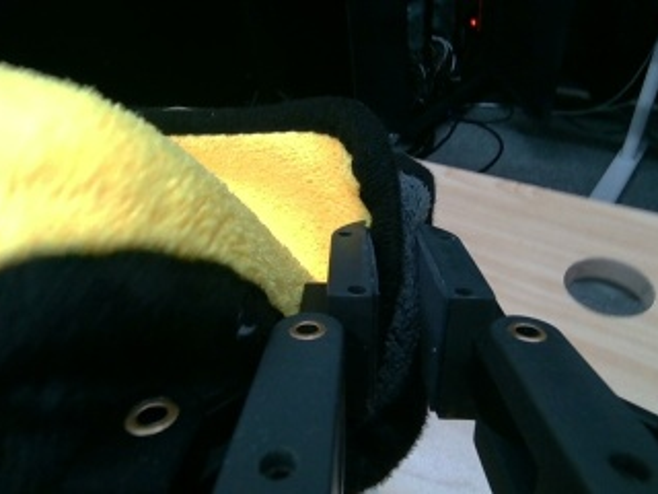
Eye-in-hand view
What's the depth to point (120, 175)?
0.068 meters

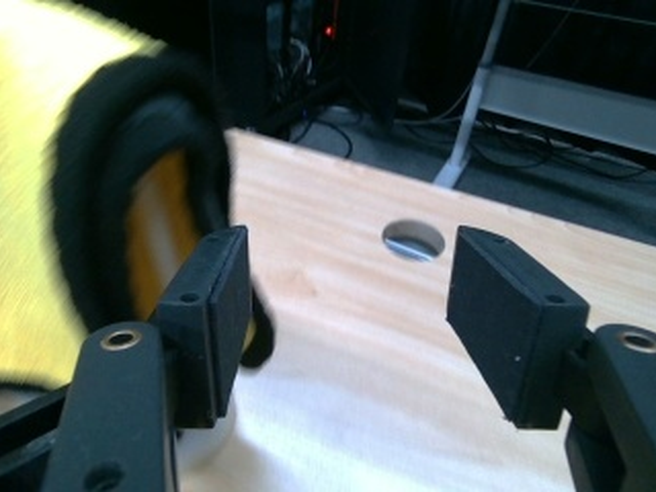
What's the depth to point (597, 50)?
1.507 meters

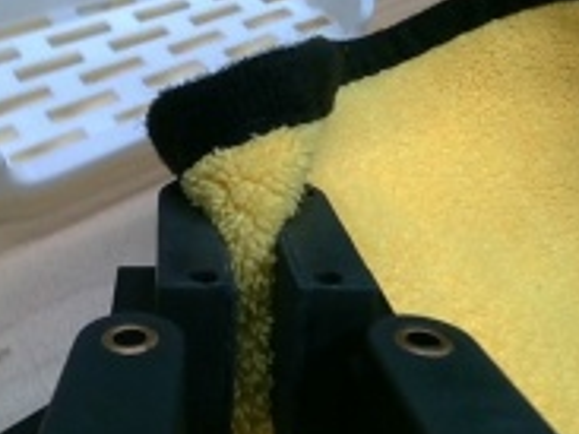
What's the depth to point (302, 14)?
0.238 meters

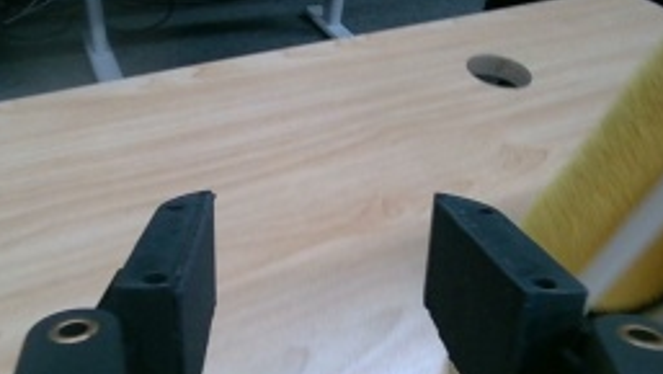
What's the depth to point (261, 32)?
1.789 meters

